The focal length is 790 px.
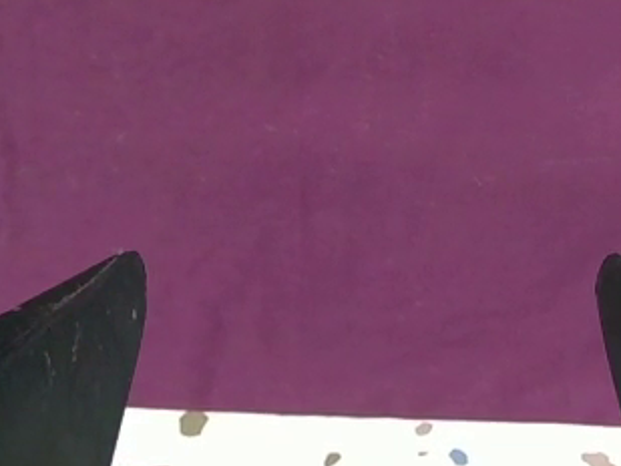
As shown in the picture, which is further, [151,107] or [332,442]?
[332,442]

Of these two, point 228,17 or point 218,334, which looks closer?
point 228,17

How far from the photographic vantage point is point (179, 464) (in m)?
0.37

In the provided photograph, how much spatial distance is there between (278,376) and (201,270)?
0.187 feet

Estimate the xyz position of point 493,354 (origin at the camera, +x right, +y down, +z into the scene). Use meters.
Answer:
(0.077, 0.051, 0.330)

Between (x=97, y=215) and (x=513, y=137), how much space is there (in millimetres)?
171

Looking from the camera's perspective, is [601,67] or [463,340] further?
[463,340]

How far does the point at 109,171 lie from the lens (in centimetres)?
32.6

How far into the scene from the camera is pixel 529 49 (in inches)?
11.27

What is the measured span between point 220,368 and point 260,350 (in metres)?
0.02

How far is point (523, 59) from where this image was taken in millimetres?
288

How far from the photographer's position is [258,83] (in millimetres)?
305

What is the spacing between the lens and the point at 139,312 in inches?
5.97

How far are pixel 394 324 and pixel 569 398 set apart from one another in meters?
0.08

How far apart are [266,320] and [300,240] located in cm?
3.9

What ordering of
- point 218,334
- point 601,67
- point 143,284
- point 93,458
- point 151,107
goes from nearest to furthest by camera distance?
point 93,458
point 143,284
point 601,67
point 151,107
point 218,334

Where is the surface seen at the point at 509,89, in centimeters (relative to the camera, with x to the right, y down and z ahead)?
(7.6, -5.4, 29.2)

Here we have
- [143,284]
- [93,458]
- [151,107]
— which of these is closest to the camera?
[93,458]

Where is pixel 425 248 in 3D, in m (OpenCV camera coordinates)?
(0.047, 0.006, 0.318)

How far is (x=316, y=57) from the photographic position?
29.8 centimetres

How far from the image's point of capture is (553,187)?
302mm

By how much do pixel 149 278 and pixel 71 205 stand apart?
0.04m

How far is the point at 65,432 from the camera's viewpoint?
0.382 ft
